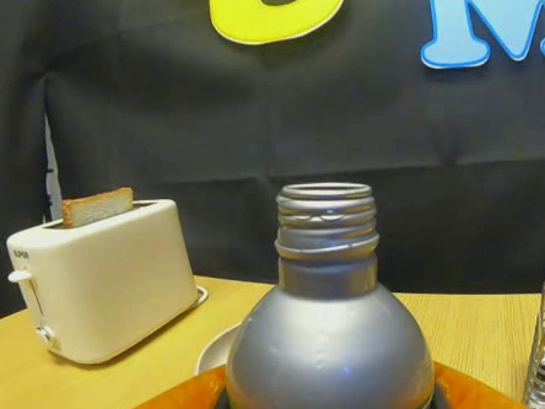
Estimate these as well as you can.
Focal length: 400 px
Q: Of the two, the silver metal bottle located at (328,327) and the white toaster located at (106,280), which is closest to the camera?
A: silver metal bottle
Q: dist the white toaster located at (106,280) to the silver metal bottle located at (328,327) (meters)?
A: 0.362
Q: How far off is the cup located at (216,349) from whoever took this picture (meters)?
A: 0.362
